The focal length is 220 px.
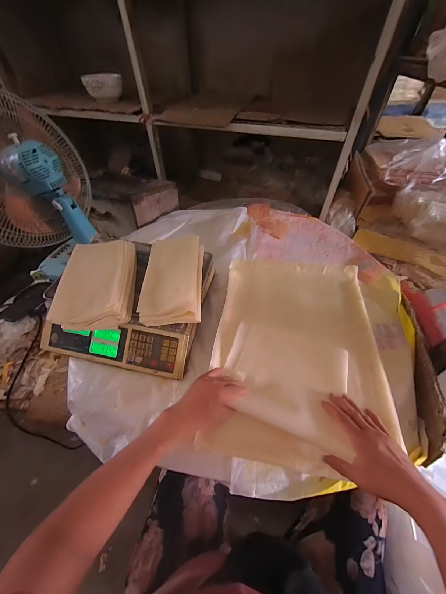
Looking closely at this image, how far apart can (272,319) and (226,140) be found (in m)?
1.111

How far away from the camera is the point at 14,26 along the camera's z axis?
38.95 inches

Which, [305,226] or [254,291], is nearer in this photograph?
[254,291]

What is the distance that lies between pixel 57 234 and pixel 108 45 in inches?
55.72

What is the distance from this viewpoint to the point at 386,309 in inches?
22.91

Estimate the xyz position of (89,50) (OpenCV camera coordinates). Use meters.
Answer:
(-0.769, -1.421, 1.283)

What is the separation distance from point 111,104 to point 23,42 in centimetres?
57.2

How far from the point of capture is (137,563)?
41.0 cm

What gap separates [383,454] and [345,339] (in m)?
0.222

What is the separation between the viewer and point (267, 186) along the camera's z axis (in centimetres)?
123.1

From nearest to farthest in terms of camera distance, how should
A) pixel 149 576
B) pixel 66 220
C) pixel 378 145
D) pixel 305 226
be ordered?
pixel 149 576 → pixel 66 220 → pixel 305 226 → pixel 378 145

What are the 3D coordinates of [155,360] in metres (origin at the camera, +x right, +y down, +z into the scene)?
(-0.143, 0.134, 0.471)

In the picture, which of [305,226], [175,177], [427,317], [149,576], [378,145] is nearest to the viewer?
[149,576]

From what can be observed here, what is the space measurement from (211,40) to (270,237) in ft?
2.942

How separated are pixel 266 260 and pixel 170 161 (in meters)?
1.055

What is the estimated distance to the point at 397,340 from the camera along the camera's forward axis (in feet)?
1.722

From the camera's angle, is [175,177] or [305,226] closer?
[305,226]

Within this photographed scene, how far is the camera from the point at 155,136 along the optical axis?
2.962 ft

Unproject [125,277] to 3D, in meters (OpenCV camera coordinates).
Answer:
(-0.213, -0.043, 0.487)

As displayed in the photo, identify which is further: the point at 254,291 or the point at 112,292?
the point at 254,291

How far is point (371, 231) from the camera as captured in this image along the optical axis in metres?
0.847

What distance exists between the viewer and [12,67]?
1.029 metres

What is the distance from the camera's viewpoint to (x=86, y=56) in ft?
4.238
